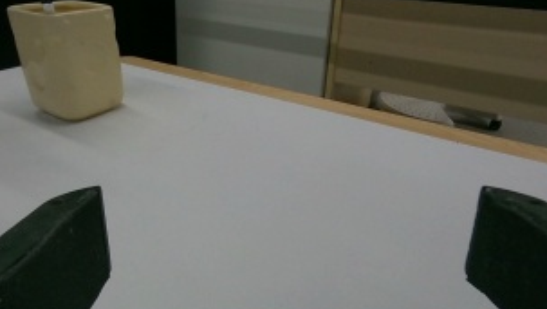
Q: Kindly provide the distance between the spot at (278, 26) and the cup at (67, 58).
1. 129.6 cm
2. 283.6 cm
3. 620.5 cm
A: 1
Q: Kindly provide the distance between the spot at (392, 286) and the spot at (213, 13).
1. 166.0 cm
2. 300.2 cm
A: 1
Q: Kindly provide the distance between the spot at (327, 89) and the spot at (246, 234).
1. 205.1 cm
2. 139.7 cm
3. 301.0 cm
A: 2
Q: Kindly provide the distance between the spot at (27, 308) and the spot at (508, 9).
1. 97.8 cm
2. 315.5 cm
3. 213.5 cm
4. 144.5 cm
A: 4
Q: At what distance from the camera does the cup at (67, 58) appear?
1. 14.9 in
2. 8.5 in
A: 1
